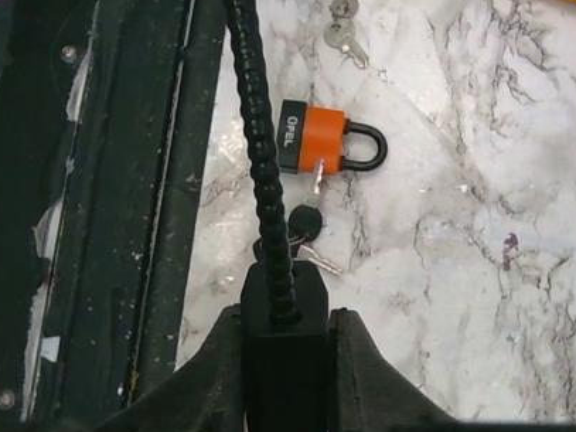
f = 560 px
**Question:** What's the distance between the point at <296, 383> and the point at <558, 64>?
(1) 119 centimetres
(2) 64 centimetres
(3) 34 centimetres
**Answer:** 3

**Question:** Does the point at <296, 383> appear closer to the camera than the point at <558, 64> in this picture?
(1) No
(2) Yes
**Answer:** 2

**Question:** The point at <411, 216> and the point at <147, 121>: distance?
(1) 35 centimetres
(2) 65 centimetres
(3) 19 centimetres
(4) 11 centimetres
**Answer:** 3

**Question:** camera to the point at <147, 121> distance pls
(1) 40 centimetres
(2) 23 centimetres
(3) 70 centimetres
**Answer:** 1

